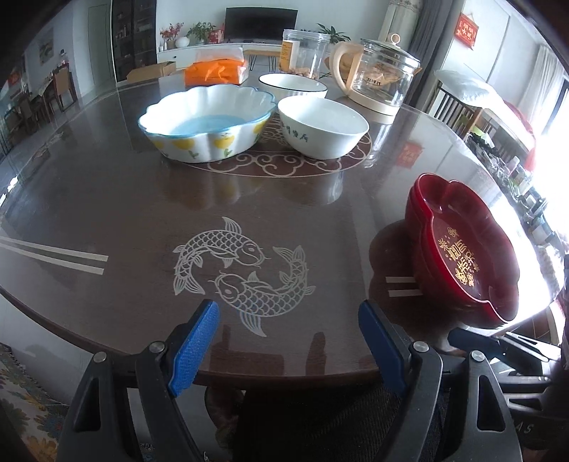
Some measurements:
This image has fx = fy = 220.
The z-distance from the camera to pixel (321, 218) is 20.5 cm.
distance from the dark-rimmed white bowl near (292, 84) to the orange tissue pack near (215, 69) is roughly 21.1 cm
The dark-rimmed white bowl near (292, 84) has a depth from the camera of 32.0 cm.
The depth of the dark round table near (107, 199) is 18.2 cm.
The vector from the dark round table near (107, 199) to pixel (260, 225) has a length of 18.5 cm.
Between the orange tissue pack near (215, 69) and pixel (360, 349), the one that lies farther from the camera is the orange tissue pack near (215, 69).
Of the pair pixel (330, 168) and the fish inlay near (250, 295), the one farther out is pixel (330, 168).
